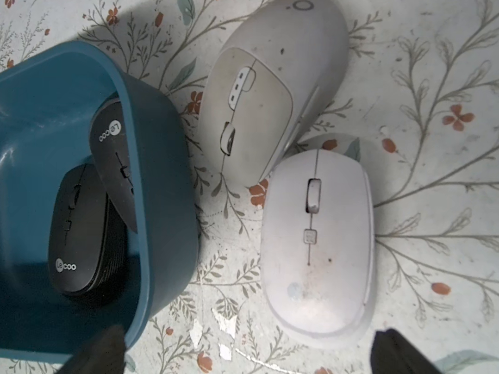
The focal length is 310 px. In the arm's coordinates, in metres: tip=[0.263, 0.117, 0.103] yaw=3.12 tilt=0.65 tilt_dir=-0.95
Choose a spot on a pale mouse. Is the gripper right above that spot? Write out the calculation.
Pale mouse: pixel (318, 241)
Spot straight below the gripper: (305, 283)
Offset right in the picture ~ 0.006 m
Offset up in the picture ~ 0.019 m
Picture right, in the arm's axes = (cos(yaw), sin(yaw)) = (cos(3.12), sin(3.12)) = (-1.000, 0.022)
Picture up, in the arm's axes = (-sin(yaw), cos(yaw)) = (-0.022, -1.000)
Move = offset right * picture right + offset up * picture up = 0.006 * (-1.000, 0.022) + 0.019 * (-0.022, -1.000) = (-0.006, -0.019) m
Target = tip + move = (0.263, 0.117) + (-0.006, -0.019) = (0.257, 0.098) m
Distance to move = sqrt((-0.006)**2 + (-0.019)**2) = 0.01992 m
Lined up (within 0.02 m)? 0.01992 < 0.02, so yes
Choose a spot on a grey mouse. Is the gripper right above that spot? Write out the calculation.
Grey mouse: pixel (272, 88)
Spot straight below the gripper: (305, 283)
Offset right in the picture ~ -0.015 m
Offset up in the picture ~ 0.089 m
Picture right, in the arm's axes = (cos(yaw), sin(yaw)) = (cos(3.12), sin(3.12)) = (-1.000, 0.022)
Picture up, in the arm's axes = (-sin(yaw), cos(yaw)) = (-0.022, -1.000)
Move = offset right * picture right + offset up * picture up = -0.015 * (-1.000, 0.022) + 0.089 * (-0.022, -1.000) = (0.013, -0.089) m
Target = tip + move = (0.263, 0.117) + (0.013, -0.089) = (0.276, 0.028) m
Distance to move = sqrt(0.013**2 + (-0.089)**2) = 0.090 m
Lined up (within 0.02 m)? 0.090 >= 0.02, so no
